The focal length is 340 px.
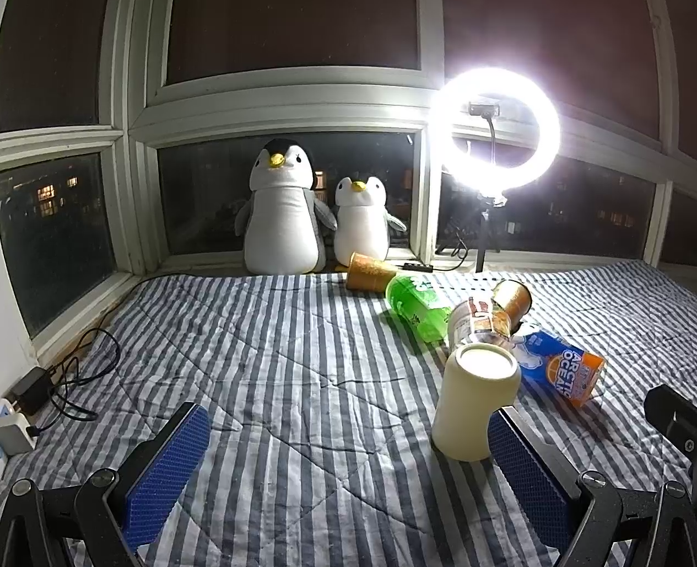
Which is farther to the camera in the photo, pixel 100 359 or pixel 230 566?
pixel 100 359

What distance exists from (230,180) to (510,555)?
88.5 centimetres

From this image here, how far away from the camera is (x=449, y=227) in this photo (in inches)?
32.82

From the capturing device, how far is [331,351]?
469 millimetres

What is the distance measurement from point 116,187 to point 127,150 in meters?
0.095

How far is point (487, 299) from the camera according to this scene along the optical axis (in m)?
0.440

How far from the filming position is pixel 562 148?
2.388ft

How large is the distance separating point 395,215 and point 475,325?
510mm

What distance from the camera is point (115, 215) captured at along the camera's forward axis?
2.282ft

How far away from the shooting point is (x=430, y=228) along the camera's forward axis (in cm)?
81.3

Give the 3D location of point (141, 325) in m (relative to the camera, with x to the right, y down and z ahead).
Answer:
(-0.367, 0.069, 0.519)

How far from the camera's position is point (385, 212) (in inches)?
29.13

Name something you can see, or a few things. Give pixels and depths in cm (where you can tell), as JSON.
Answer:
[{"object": "ring light", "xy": [497, 128]}, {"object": "striped quilt", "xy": [293, 371], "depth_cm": 42.4}, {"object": "cream cup", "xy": [475, 404], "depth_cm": 26.7}]

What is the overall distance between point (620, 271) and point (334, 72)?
2.919ft

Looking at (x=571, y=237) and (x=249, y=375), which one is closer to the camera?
(x=249, y=375)

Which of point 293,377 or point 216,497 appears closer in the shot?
point 216,497

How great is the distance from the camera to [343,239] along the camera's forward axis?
73.9cm

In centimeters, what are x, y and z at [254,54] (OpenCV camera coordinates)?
(-21.6, -53.7, 63.8)
